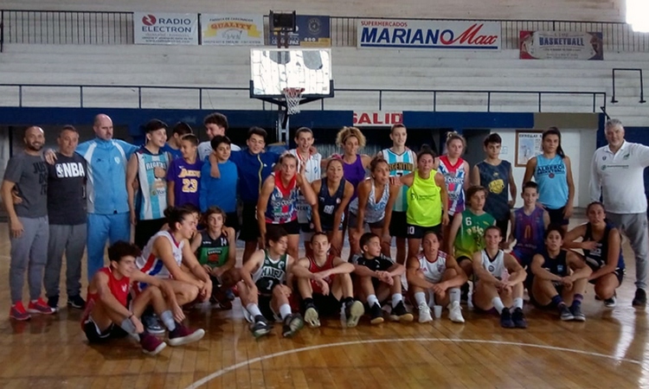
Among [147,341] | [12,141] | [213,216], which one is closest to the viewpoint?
[147,341]

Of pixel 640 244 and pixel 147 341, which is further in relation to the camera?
pixel 640 244

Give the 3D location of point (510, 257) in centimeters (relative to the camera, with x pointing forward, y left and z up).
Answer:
(568, -171, -58)

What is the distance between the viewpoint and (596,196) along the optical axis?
652cm

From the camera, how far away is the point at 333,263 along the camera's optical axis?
18.1 ft

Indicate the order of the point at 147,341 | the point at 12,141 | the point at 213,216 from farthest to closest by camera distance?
the point at 12,141 > the point at 213,216 > the point at 147,341

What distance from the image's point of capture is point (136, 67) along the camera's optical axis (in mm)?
18047

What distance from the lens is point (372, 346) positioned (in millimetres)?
4684

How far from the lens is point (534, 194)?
239 inches

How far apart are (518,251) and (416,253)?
105cm

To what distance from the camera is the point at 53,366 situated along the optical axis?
4.17m

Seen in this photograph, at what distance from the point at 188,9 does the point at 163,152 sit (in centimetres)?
1456

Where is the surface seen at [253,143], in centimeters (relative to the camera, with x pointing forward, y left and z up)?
(603, 70, 49)

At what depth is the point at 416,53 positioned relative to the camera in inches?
758

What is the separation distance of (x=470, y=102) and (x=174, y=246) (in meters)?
14.7

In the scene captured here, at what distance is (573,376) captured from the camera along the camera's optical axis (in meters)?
3.99

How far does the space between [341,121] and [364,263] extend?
428 inches

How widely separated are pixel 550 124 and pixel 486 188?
12.0 meters

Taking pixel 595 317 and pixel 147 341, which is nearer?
pixel 147 341

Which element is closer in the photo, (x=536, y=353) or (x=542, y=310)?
(x=536, y=353)

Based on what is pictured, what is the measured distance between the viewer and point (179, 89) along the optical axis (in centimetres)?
1756

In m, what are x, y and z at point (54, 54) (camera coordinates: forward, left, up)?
(17.98, 7.86, 4.06)

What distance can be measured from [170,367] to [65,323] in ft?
5.52
